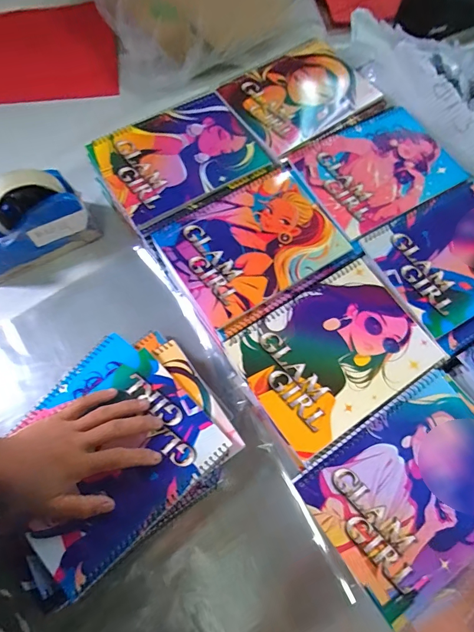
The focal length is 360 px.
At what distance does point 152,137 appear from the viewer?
50.2 cm

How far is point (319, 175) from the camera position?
0.483 metres

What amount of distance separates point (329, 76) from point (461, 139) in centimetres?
21.0

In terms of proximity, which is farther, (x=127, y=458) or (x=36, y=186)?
(x=36, y=186)

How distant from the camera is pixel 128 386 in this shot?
15.62 inches

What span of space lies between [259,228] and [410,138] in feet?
0.856

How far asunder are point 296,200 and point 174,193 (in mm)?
154

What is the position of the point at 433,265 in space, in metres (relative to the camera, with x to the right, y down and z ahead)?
(0.237, -0.061, 0.437)

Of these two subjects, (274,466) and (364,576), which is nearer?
(364,576)

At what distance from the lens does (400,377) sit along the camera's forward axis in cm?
38.3

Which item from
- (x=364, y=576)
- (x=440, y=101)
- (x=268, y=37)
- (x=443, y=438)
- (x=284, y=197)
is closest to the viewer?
(x=364, y=576)

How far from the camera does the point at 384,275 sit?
17.07 inches

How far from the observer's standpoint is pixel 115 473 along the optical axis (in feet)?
1.171

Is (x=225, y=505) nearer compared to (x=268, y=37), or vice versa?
(x=225, y=505)

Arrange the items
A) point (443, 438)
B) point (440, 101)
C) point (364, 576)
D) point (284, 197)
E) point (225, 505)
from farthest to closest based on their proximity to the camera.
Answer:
point (440, 101)
point (284, 197)
point (225, 505)
point (443, 438)
point (364, 576)

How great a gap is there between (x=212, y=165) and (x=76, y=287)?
24.2 centimetres

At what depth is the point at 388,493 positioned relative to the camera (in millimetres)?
340

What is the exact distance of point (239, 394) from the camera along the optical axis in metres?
0.440

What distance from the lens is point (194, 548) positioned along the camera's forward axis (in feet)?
1.256

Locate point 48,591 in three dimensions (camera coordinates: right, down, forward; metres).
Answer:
(-0.175, 0.255, 0.331)

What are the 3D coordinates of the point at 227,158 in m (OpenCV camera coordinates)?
(-0.013, -0.208, 0.494)

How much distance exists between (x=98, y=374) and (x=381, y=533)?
33.7 cm

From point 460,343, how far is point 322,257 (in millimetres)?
185
